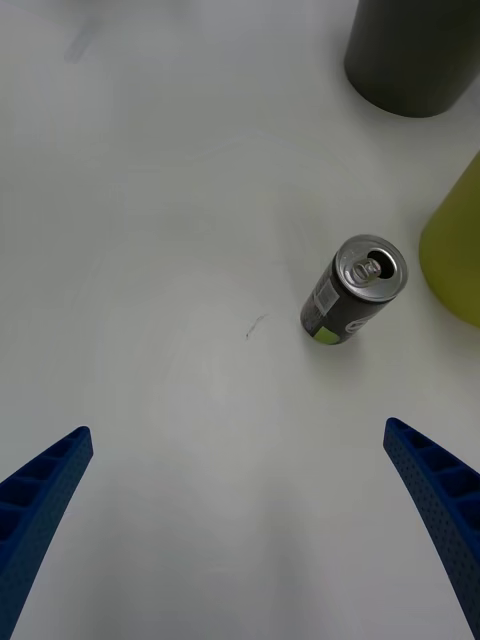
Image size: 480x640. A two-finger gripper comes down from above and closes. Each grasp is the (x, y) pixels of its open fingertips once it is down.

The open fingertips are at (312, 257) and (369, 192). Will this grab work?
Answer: No

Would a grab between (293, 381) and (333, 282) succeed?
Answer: No

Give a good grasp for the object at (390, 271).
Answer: [[318, 252], [390, 318]]

